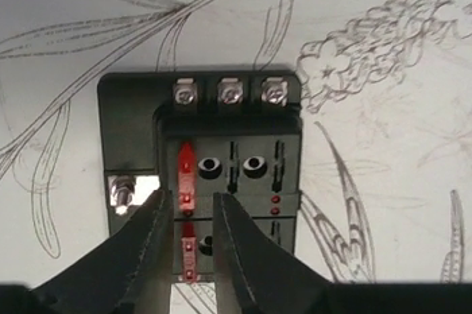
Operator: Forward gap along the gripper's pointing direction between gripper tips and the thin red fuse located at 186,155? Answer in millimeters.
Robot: About 25 millimeters.
